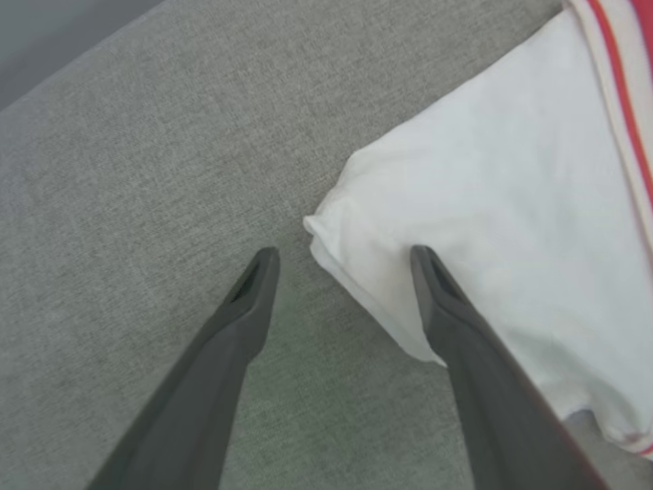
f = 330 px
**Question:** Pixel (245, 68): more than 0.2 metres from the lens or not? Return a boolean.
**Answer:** False

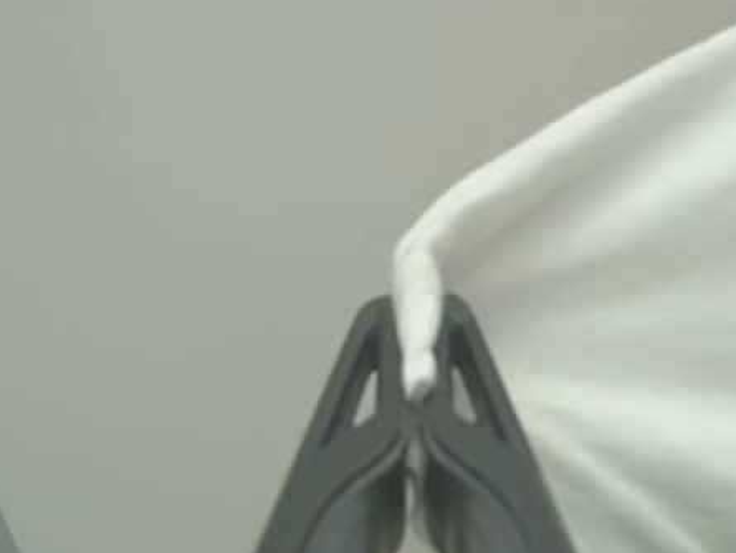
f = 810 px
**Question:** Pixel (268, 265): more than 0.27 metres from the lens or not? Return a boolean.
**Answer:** True

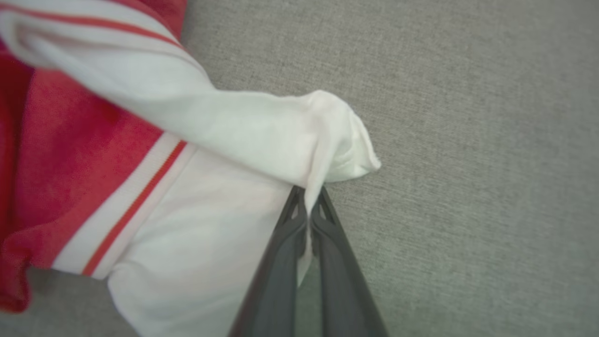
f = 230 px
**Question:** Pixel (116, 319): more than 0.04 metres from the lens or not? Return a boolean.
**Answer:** True

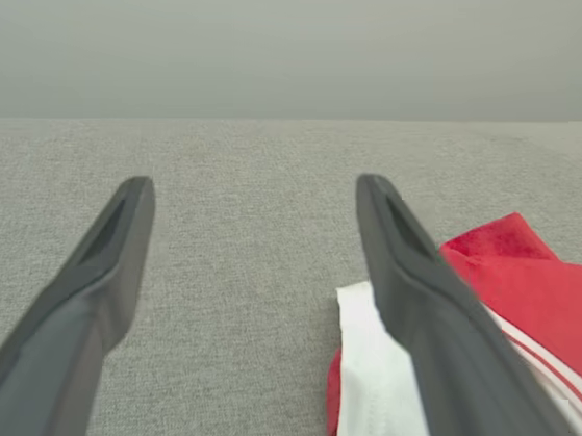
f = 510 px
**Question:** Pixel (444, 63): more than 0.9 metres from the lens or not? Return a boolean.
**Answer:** False

